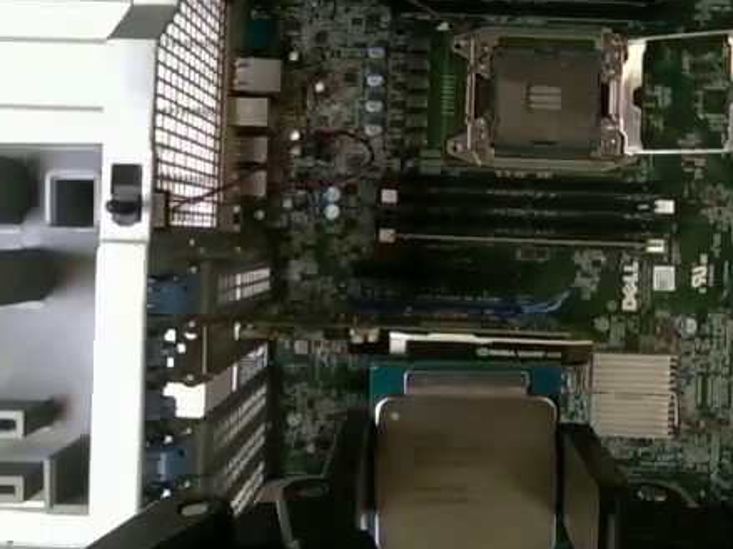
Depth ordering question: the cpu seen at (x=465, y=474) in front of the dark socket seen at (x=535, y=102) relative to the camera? Yes
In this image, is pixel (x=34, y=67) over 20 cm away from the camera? Yes
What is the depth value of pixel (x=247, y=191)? Roughly 34.6 cm
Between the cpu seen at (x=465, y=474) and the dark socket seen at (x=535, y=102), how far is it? Roughly 24.2 cm
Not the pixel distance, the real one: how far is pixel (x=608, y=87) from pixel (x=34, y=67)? Roughly 32.9 cm
